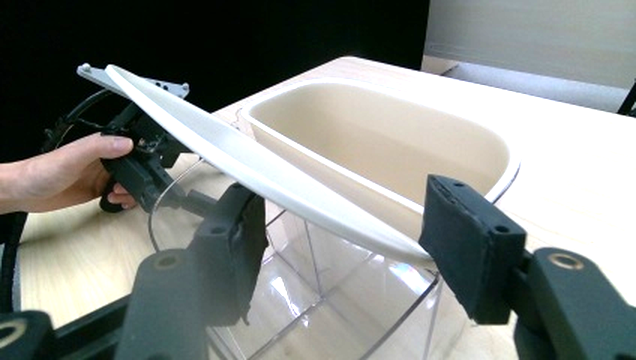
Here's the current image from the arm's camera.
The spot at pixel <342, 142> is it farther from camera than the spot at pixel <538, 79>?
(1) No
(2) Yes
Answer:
1
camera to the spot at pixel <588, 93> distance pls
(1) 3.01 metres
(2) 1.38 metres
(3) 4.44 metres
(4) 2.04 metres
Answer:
2
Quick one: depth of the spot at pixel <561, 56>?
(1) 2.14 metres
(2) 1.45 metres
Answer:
2
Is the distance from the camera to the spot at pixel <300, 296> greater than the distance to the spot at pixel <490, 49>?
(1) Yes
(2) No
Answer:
2
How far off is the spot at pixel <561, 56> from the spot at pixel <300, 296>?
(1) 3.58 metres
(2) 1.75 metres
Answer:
2
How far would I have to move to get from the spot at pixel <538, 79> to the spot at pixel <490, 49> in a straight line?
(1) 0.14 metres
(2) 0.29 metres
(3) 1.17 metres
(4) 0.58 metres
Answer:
2
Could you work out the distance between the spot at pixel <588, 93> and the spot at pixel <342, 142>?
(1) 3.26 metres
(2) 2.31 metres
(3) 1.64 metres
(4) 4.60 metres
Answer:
3
